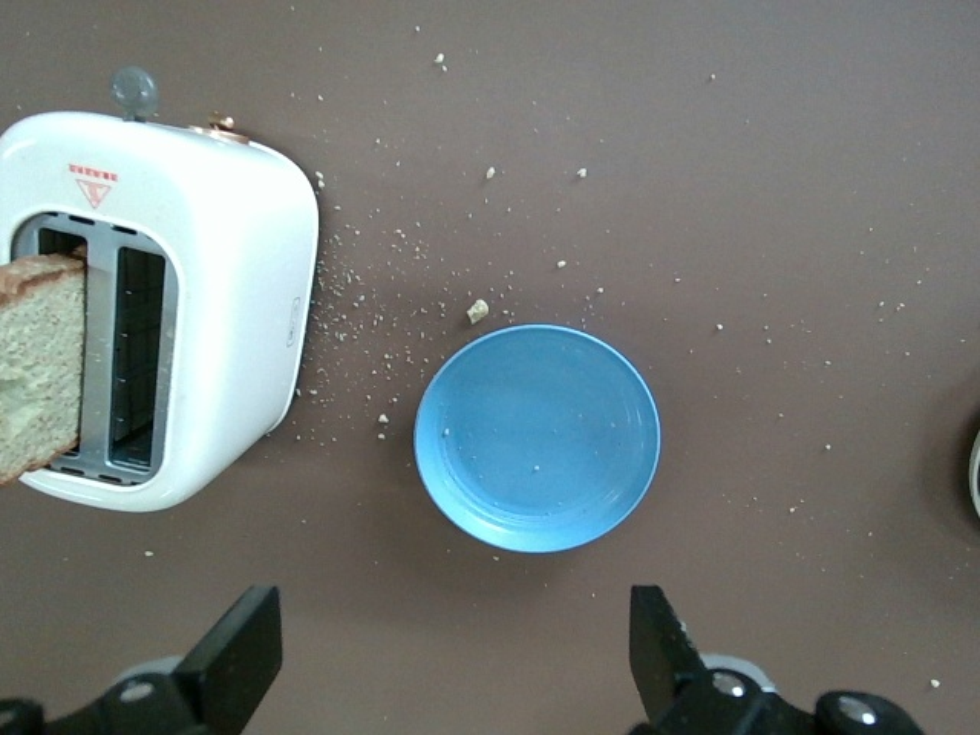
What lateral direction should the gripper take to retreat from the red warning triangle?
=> right
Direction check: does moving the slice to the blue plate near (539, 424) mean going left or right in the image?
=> right
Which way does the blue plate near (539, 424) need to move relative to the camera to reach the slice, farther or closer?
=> closer
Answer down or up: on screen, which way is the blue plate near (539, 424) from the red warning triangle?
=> down
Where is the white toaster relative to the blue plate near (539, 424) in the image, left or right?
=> left
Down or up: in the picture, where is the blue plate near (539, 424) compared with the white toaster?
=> down
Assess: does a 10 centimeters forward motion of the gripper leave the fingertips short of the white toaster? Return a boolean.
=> true
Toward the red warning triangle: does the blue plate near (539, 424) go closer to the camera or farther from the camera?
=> closer
